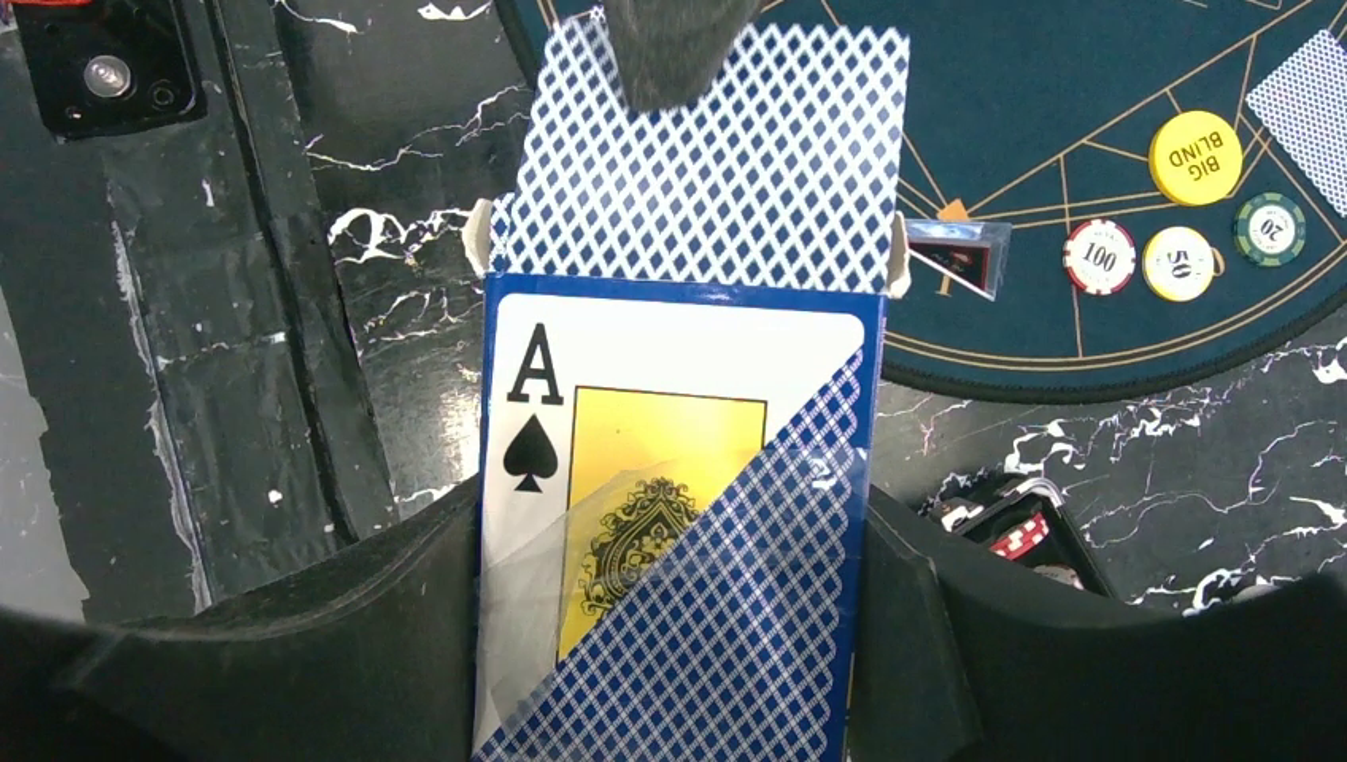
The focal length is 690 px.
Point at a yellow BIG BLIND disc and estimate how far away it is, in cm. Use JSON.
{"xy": [1195, 146], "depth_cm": 36.7}
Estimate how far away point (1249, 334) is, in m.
0.373
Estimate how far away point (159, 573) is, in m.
0.325
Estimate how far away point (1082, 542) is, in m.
0.333
